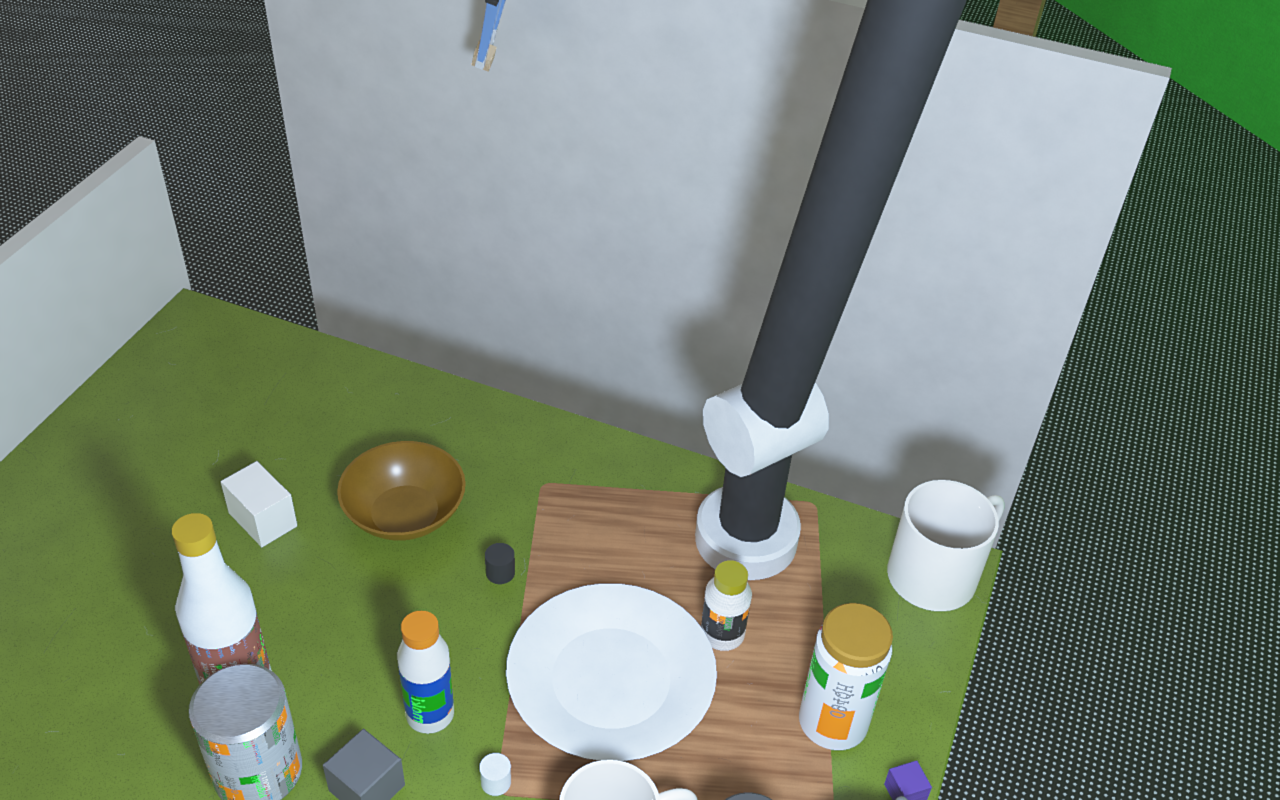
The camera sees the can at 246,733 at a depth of 1.02 m.
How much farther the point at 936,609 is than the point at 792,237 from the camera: 0.26 m.
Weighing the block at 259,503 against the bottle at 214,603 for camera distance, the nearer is the bottle.
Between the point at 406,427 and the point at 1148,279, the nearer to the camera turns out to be the point at 406,427.
